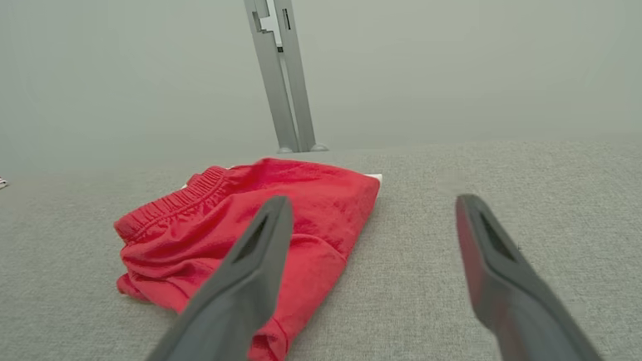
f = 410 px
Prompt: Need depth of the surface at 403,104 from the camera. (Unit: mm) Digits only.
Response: 766

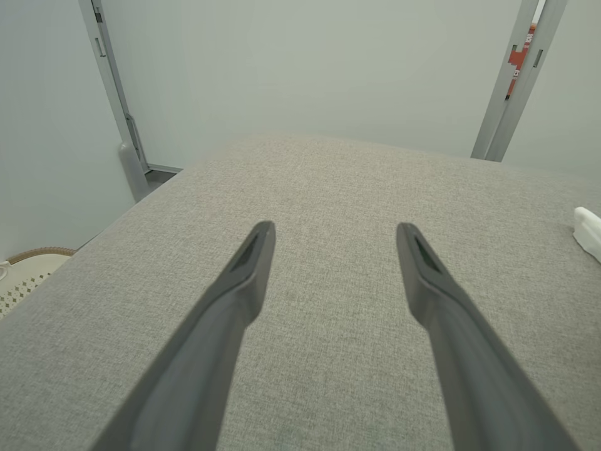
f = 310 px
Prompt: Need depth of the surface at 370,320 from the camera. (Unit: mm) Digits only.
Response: 212

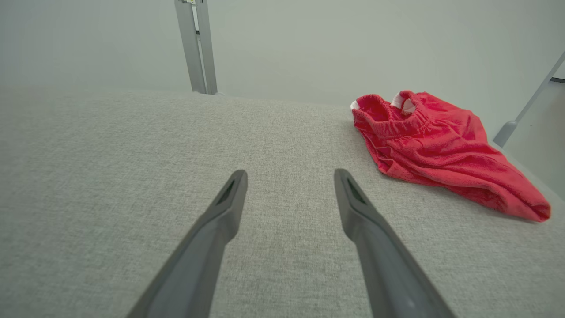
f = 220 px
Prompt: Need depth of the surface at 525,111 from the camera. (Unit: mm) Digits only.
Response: 643

